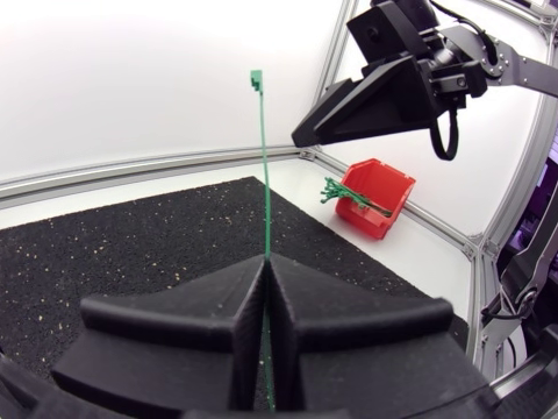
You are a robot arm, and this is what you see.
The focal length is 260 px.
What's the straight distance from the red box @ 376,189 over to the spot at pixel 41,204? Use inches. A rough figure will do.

32 inches

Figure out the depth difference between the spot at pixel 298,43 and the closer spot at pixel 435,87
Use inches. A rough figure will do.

21 inches

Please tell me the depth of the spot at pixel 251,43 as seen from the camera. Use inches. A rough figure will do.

22 inches

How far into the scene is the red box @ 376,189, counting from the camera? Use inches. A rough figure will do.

28 inches

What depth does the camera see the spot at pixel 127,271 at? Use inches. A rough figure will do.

11 inches

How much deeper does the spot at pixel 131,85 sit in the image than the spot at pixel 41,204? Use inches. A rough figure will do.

3 inches

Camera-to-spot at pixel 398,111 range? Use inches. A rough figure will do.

6 inches

